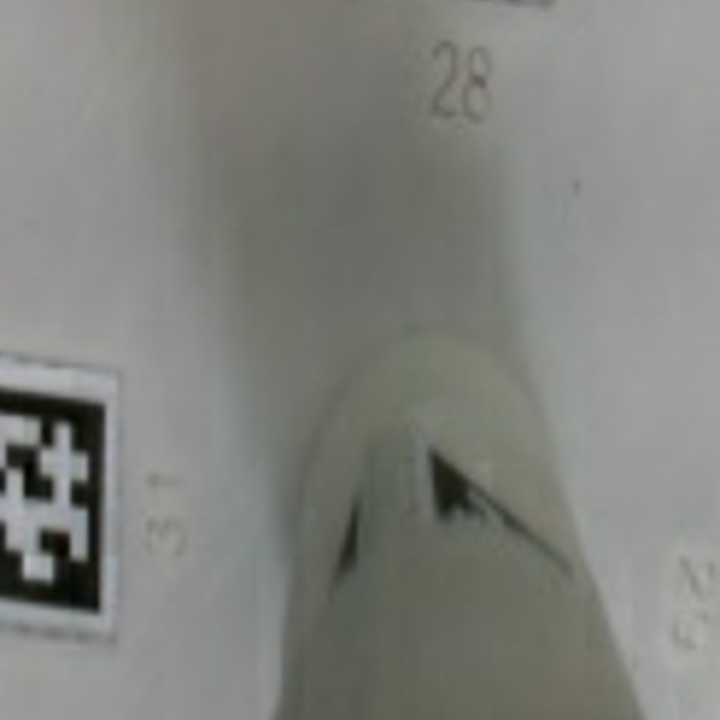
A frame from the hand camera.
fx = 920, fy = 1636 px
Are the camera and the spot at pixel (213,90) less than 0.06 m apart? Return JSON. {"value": false}
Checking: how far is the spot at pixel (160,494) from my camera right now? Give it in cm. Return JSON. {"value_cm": 14.8}
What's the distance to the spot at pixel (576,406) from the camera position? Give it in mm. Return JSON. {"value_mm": 144}
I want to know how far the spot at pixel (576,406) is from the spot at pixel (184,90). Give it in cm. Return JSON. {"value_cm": 6.6}
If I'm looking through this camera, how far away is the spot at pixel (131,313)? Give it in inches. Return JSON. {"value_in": 5.7}
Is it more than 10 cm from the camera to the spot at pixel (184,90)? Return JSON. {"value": true}
